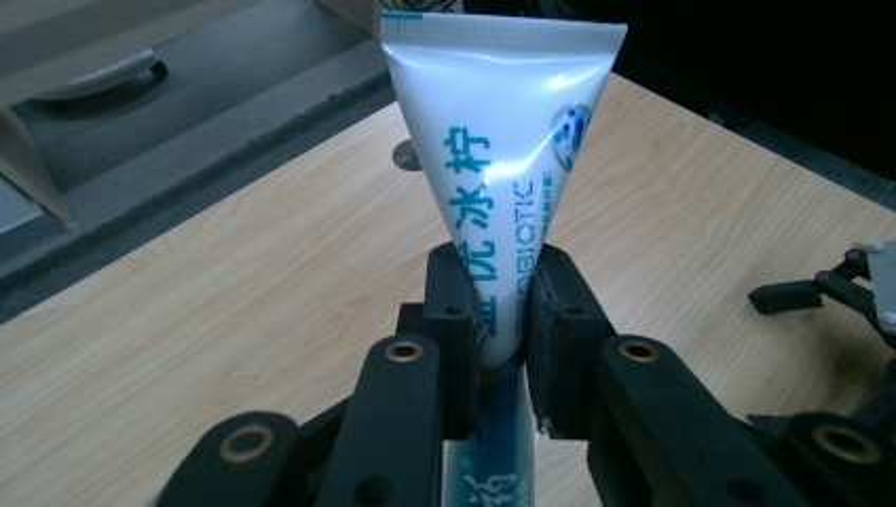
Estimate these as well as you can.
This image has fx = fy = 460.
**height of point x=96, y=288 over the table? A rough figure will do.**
Measured up from the table, point x=96, y=288 is at 0 millimeters.

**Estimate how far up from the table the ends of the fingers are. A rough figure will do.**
The fingertips are 224 millimeters off the table.

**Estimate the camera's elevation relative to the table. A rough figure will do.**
The lens's height over the table is 322 millimeters.

